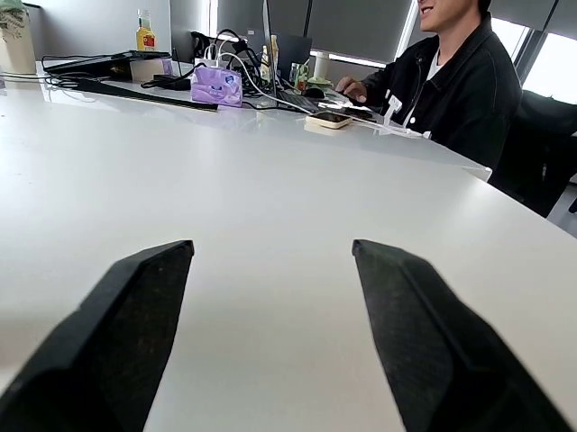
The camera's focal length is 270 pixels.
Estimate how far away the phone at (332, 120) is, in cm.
67.8
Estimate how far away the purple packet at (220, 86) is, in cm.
58.3
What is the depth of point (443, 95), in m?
0.762
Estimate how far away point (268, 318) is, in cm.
13.6
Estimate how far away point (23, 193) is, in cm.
19.4
